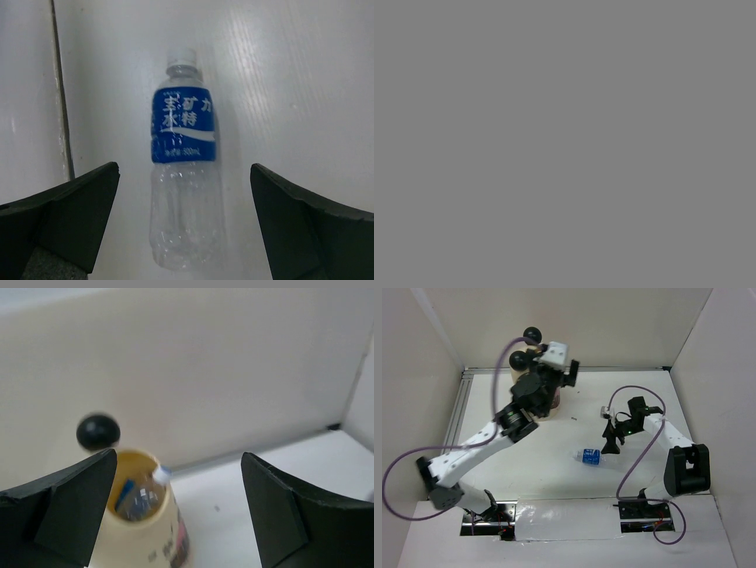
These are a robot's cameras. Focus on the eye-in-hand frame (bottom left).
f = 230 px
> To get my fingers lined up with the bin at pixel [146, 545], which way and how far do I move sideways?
left 5.8 centimetres
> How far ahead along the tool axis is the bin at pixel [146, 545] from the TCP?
0.5 centimetres
